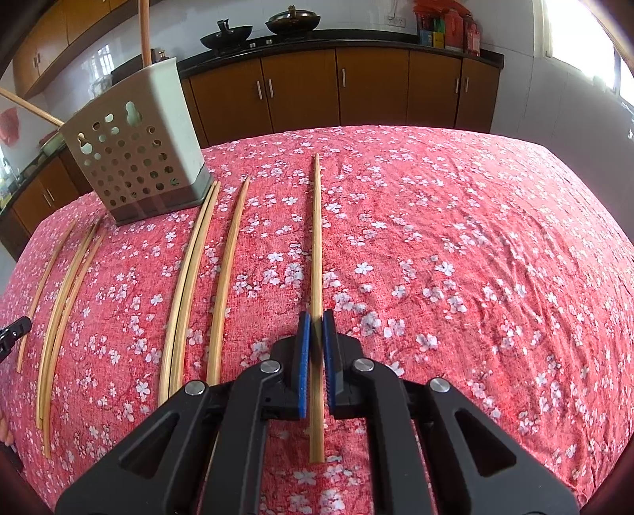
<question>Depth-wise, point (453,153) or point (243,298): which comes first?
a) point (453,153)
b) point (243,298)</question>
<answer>b)</answer>
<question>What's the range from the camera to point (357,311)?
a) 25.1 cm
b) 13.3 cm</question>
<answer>b)</answer>
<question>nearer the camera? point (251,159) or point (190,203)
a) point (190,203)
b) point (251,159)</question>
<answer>a)</answer>
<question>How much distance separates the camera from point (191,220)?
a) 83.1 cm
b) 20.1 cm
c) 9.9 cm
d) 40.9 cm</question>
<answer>b)</answer>
